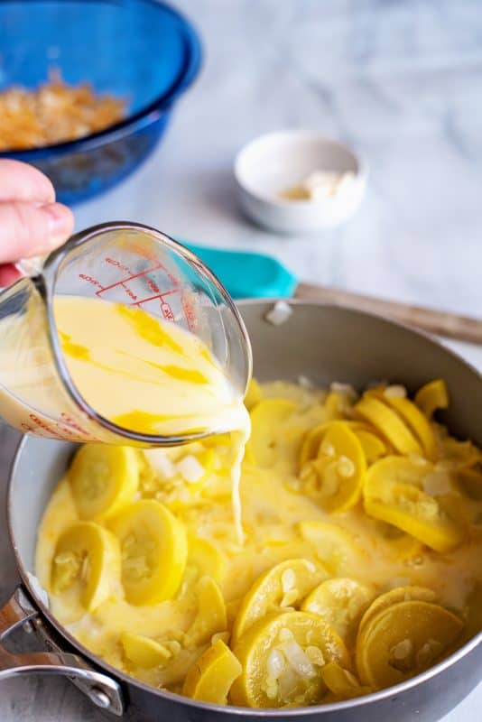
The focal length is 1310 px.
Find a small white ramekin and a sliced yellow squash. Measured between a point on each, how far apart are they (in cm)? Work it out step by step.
Small white ramekin: at (291, 171), depth ≈ 87.2 cm
Sliced yellow squash: at (285, 660), depth ≈ 54.7 cm
Offset across the image ≈ 25.2 cm
Depth offset = 87.2 − 54.7 = 32.5 cm
Total distance = √(offset across the image² + depth offset²) = √(25.2² + 32.5²) = 41.1 cm
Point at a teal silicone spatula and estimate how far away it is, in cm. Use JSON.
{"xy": [247, 273], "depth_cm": 72.5}
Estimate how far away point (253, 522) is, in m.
0.621
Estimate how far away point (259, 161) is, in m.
0.870
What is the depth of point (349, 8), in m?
1.072
